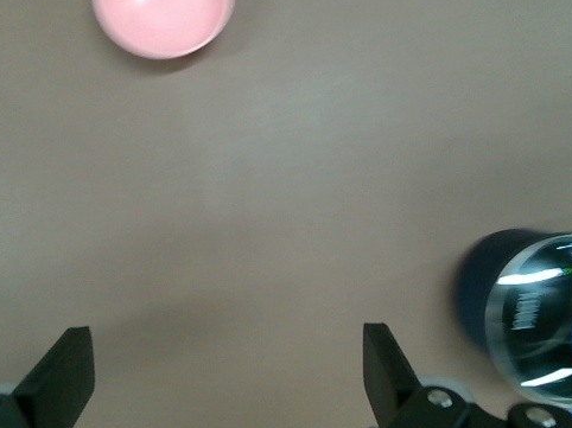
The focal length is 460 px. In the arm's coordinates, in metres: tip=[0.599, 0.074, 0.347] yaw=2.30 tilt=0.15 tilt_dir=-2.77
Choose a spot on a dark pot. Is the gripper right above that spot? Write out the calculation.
Dark pot: at (555, 318)
Spot straight below the gripper: (230, 227)
Offset right in the picture ≈ 0.306 m
Offset up in the picture ≈ -0.081 m
Picture right, in the arm's axes = (cos(yaw), sin(yaw)) = (cos(2.30), sin(2.30)) = (-0.666, 0.746)
Picture up, in the arm's axes = (-sin(yaw), cos(yaw)) = (-0.746, -0.666)
Move = offset right × picture right + offset up × picture up = 0.306 × (-0.666, 0.746) + (-0.081) × (-0.746, -0.666) = (-0.143, 0.282) m
New position = tip + move = (0.599, 0.074) + (-0.143, 0.282) = (0.456, 0.356) m
Length of the move = √((-0.143)² + 0.282²) = 0.316 m
Lined up (within 0.02 m)? 0.316 ≥ 0.02, so no
